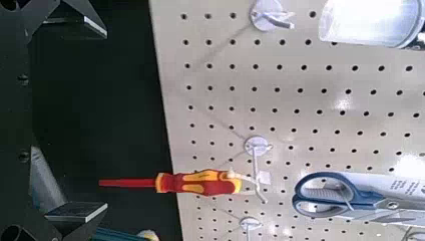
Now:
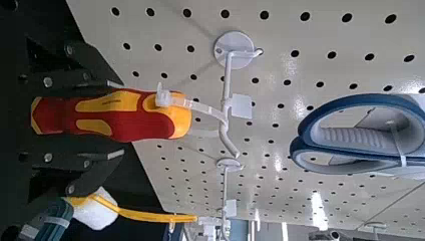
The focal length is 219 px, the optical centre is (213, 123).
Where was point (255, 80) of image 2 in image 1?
[268, 162]
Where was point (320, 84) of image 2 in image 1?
[308, 164]
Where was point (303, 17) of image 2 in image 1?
[292, 130]
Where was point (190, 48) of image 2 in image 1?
[231, 144]
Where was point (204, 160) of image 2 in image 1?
[231, 219]
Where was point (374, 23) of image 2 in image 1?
[329, 134]
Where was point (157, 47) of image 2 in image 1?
[212, 143]
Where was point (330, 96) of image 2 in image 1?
[315, 172]
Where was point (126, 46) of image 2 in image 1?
[193, 142]
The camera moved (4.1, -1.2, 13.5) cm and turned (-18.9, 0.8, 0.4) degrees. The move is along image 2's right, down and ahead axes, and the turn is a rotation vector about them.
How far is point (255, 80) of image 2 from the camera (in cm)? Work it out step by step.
Match in image 1: (268, 162)
Lens distortion: small
Corrected for the turn = (268, 162) rotated by (18.9, -0.8, -0.4) degrees = (265, 89)
Parallax in x = 265 - 255 = 10 px
Pixels from centre = 265 - 213 = 52 px
Depth = (focal length · move right - pixels from centre · move ahead) / parallax = (219 · 4.1 - 52 · 13.5) / 10 = (897.9 - 702) / 10 = 195.9 / 10 = 19.6 cm
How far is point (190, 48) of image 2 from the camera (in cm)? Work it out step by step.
Match in image 1: (231, 144)
Lens distortion: small
Corrected for the turn = (231, 144) rotated by (18.9, -0.8, -0.4) degrees = (228, 71)
Parallax in x = 228 - 190 = 38 px
Pixels from centre = 228 - 213 = 15 px
Depth = (focal length · move right - pixels from centre · move ahead) / parallax = (219 · 4.1 - 15 · 13.5) / 38 = (897.9 - 202.5) / 38 = 695.4 / 38 = 18.3 cm
